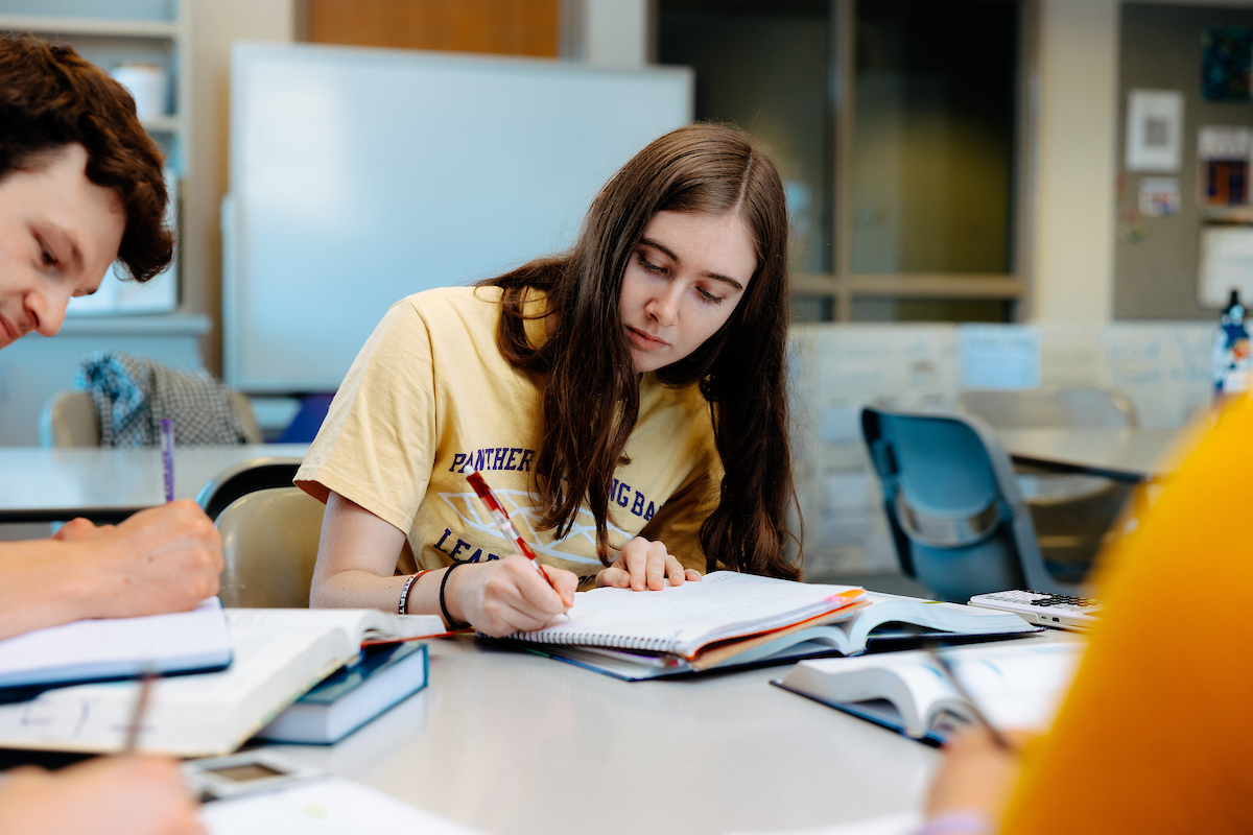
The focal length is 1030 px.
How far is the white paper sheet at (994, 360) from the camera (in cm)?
469.5
